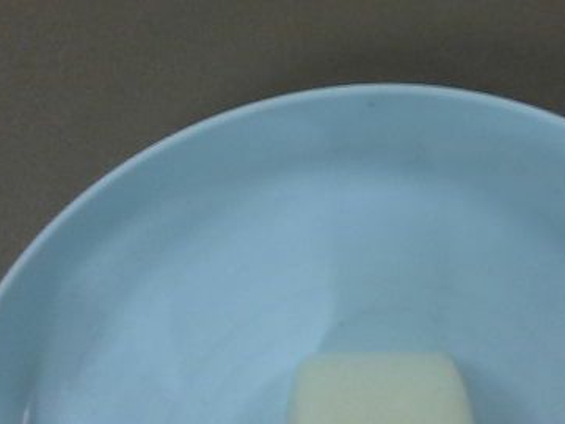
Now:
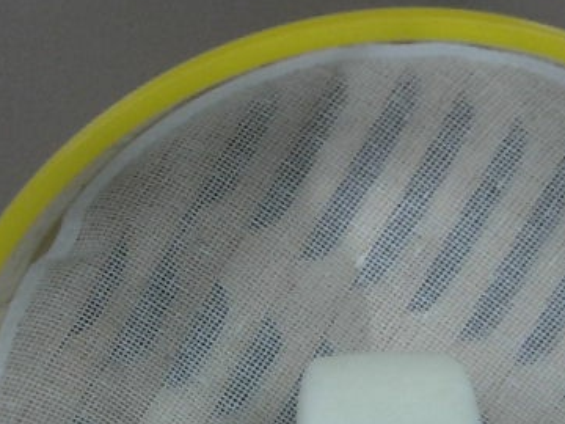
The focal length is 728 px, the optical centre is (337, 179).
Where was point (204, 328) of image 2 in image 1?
out of view
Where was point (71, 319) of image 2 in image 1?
out of view
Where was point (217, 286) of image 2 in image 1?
out of view
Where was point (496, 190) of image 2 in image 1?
out of view
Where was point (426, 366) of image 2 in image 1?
moved
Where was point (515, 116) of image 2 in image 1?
out of view
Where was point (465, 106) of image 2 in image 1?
out of view
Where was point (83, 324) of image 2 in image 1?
out of view
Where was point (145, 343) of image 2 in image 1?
out of view
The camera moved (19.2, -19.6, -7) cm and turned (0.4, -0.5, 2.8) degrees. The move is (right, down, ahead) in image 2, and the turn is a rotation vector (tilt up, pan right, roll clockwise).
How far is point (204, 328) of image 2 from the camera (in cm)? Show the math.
Same point in image 1: out of view, so can't triangulate
Depth ≈ 19.4 cm
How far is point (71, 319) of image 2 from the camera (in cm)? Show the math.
Same point in image 1: out of view, so can't triangulate
Depth ≈ 19.2 cm
